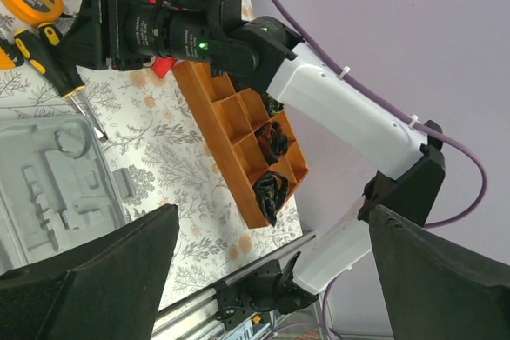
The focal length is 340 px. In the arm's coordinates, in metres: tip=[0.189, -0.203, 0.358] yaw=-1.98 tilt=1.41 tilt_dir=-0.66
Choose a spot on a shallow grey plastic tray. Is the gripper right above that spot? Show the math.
Shallow grey plastic tray: at (61, 194)
Going straight down, the gripper lands: left of the image
Gap right in the image ≈ 0.055 m
Gap up in the image ≈ 0.084 m
Image right, in the arm's axes = (cos(yaw), sin(yaw)) = (cos(-1.98), sin(-1.98)) = (-0.398, -0.917)
Image up, in the arm's axes = (-sin(yaw), cos(yaw)) = (0.917, -0.398)
Move = gap right × image right + gap up × image up = 0.055 × (-0.398, -0.917) + 0.084 × (0.917, -0.398) = (0.055, -0.084) m
Target = tip + move = (0.189, -0.203) + (0.055, -0.084) = (0.244, -0.287) m
Length of the move = √(0.055² + (-0.084)²) = 0.100 m
Lined up (within 0.02 m)? 0.100 ≥ 0.02, so no
